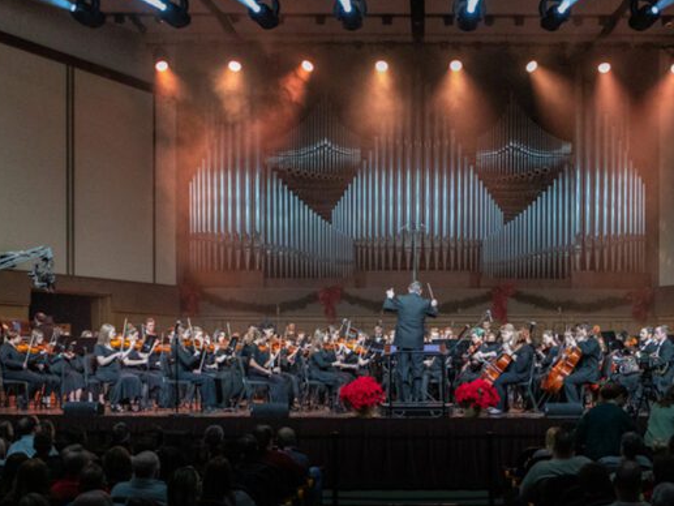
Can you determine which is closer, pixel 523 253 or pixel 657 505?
pixel 657 505

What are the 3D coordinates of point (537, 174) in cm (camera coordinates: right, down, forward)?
(355, -140, 1934)

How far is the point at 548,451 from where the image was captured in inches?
306

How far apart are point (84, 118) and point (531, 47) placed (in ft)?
25.8

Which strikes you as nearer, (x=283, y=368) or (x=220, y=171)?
(x=283, y=368)

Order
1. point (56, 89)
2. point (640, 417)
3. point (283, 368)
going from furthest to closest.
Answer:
1. point (56, 89)
2. point (283, 368)
3. point (640, 417)

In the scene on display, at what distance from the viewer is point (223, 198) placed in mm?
19697

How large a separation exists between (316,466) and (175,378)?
9.84 ft

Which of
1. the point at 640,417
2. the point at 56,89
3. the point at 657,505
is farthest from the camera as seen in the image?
the point at 56,89

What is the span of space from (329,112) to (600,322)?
6101 millimetres

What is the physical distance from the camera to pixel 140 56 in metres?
19.5

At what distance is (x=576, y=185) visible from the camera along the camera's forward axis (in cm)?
1922

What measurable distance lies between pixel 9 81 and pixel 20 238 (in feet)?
7.72

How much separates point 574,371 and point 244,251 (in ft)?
26.5

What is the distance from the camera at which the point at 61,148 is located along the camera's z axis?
58.4ft

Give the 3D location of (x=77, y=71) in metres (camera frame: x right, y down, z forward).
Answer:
(-4.19, -2.95, 18.18)

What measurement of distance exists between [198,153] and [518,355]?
854 cm

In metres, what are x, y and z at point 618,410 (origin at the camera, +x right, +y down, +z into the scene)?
(2.00, 1.12, 7.72)

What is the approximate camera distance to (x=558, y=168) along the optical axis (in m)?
19.3

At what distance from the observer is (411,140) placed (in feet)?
65.2

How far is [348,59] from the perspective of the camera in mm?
20038

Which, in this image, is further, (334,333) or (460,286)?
(460,286)

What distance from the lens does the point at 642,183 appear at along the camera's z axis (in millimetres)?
19299
